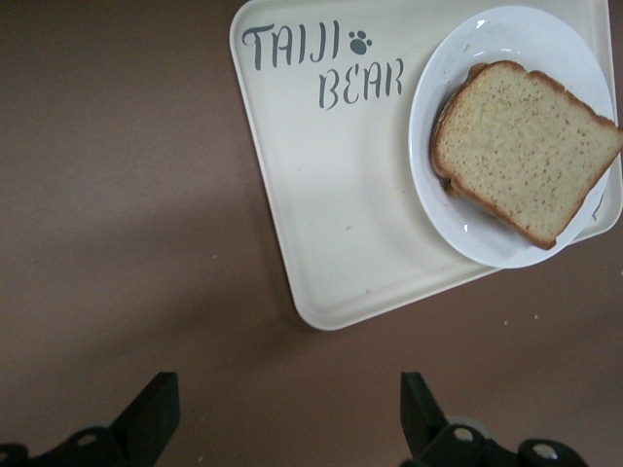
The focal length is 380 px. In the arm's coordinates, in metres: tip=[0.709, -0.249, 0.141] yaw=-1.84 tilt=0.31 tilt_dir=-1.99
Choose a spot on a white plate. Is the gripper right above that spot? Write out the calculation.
White plate: pixel (527, 36)
Where the gripper would land: (246, 291)
Error right in the image ~ 0.253 m
Error up in the image ~ 0.212 m
Image right, in the arm's axes = (cos(yaw), sin(yaw)) = (cos(-1.84), sin(-1.84)) = (-0.266, -0.964)
Image up, in the arm's axes = (-sin(yaw), cos(yaw)) = (0.964, -0.266)
Move = error right * image right + error up * image up = 0.253 * (-0.266, -0.964) + 0.212 * (0.964, -0.266) = (0.137, -0.300) m
Target = tip + move = (0.709, -0.249) + (0.137, -0.300) = (0.846, -0.549) m
Distance to move = sqrt(0.137**2 + (-0.300)**2) = 0.330 m
Lined up (within 0.02 m)? 0.330 >= 0.02, so no
